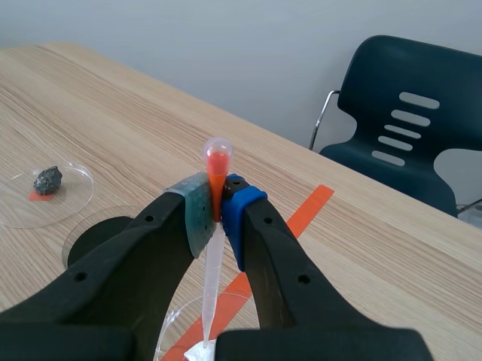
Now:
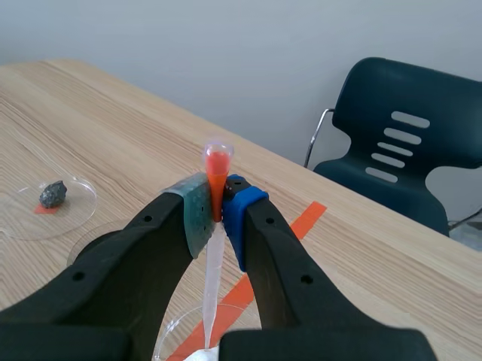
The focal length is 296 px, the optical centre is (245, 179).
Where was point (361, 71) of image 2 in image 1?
[368, 50]
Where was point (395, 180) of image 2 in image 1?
[402, 163]
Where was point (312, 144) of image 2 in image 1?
[317, 127]
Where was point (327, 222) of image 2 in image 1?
[335, 207]
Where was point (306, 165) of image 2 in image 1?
[311, 148]
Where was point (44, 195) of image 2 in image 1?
[38, 181]
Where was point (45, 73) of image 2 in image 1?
[40, 57]
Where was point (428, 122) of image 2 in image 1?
[437, 103]
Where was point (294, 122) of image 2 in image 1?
[299, 106]
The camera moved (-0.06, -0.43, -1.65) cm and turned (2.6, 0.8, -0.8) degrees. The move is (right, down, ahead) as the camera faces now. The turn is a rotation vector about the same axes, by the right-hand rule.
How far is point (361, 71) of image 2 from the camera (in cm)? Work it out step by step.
Match in image 1: (368, 50)
Lens distortion: small
Corrected for the turn = (368, 50) rotated by (-2.6, -0.8, 0.8) degrees = (363, 68)
Parallax in y = 68 − 71 = -3 px, too small to triangulate
Estimated depth ≈ 86.1 cm
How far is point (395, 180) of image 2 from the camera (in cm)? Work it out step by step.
Match in image 1: (402, 163)
Lens distortion: small
Corrected for the turn = (402, 163) rotated by (-2.6, -0.8, 0.8) degrees = (397, 179)
Parallax in x = 397 − 395 = 2 px, too small to triangulate
Estimated depth ≈ 101.2 cm
